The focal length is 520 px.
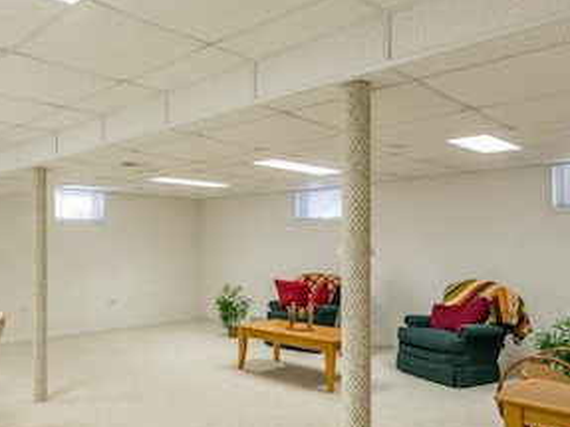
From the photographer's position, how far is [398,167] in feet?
20.9

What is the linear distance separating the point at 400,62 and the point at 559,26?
0.56m

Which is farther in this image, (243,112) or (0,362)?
(0,362)

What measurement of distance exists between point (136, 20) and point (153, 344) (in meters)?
5.64

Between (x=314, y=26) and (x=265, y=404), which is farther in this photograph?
(x=265, y=404)

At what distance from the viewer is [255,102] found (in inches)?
116

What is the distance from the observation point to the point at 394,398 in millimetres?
5041

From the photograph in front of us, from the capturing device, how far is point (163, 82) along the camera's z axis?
312cm

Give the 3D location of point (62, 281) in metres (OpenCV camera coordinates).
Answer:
(-3.47, 1.04, 7.44)

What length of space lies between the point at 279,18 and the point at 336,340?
11.7ft

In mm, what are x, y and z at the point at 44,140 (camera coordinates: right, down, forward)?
(-2149, -665, 4320)

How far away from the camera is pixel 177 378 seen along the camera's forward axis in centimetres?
531

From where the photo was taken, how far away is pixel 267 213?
8.84 meters

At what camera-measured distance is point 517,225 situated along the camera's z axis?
6747mm

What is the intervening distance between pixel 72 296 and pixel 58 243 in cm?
88

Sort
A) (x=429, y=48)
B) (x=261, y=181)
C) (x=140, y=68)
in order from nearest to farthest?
1. (x=429, y=48)
2. (x=140, y=68)
3. (x=261, y=181)

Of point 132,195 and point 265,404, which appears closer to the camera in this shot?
point 265,404

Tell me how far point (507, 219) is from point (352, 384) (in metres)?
4.89

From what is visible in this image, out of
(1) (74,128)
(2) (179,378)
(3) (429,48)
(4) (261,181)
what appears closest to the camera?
(3) (429,48)

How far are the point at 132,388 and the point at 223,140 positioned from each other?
102 inches

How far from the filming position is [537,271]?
6.62 m

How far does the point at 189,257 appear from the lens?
960cm

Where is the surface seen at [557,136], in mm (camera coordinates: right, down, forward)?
(2004, -566, 4754)
